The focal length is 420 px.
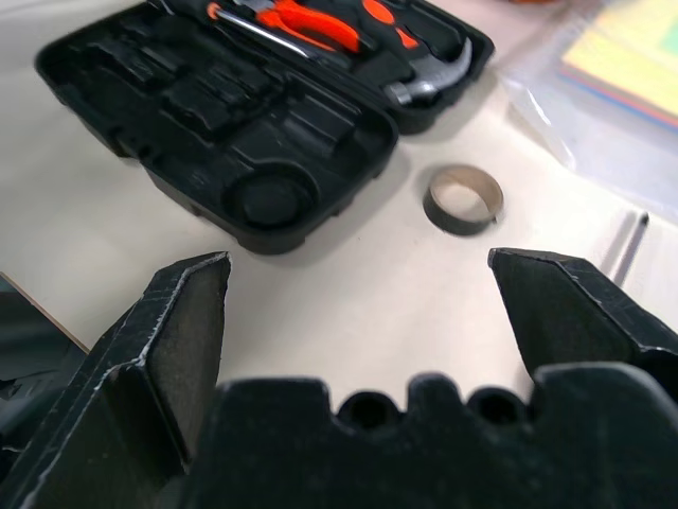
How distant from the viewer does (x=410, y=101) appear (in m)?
0.315

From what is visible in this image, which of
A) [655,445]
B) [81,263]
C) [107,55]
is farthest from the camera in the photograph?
[107,55]

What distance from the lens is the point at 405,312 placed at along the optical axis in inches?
9.60

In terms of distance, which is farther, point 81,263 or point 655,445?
point 81,263

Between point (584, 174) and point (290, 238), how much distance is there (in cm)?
22.5

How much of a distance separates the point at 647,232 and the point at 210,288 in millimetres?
319

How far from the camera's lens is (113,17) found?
1.056ft

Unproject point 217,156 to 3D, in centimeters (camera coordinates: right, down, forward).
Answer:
(-7.6, -6.3, 27.4)

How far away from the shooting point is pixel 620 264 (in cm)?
27.3

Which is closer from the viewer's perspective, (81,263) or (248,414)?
(248,414)

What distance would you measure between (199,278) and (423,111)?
0.262 m

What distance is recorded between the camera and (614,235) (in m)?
0.286

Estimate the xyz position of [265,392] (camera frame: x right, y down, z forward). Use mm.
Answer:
(-8, 17, 52)

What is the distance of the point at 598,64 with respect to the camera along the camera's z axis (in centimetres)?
37.9

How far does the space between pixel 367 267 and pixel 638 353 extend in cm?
20.1

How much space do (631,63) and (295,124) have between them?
12.90 inches

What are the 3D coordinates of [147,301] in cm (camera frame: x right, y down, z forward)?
(-3.1, 0.8, 6.9)

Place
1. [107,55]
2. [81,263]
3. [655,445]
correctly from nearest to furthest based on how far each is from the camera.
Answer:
[655,445]
[81,263]
[107,55]

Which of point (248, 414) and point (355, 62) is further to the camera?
point (355, 62)

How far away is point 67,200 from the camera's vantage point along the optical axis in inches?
10.38

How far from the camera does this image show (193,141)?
28.3cm

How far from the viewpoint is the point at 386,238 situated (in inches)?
10.65
